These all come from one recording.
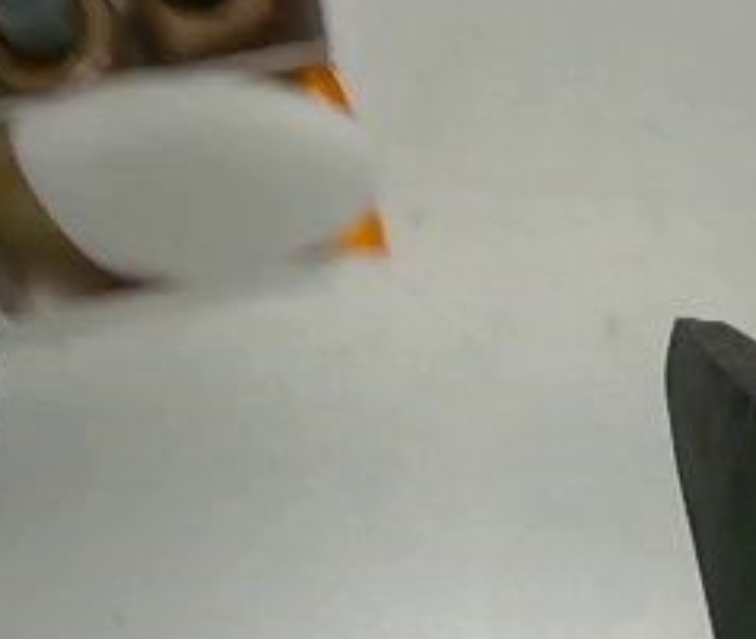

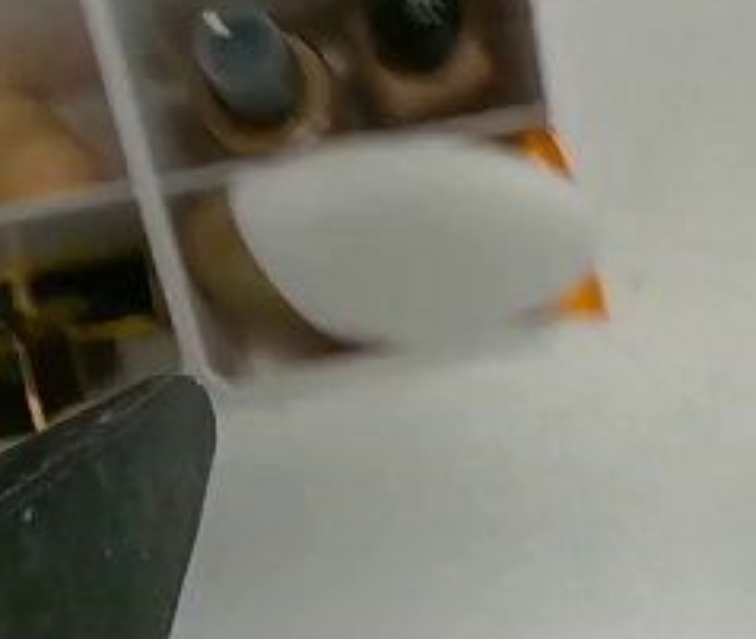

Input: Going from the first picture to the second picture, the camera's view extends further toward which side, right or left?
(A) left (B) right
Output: (A)
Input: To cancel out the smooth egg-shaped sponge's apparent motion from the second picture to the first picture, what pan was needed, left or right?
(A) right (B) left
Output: (B)
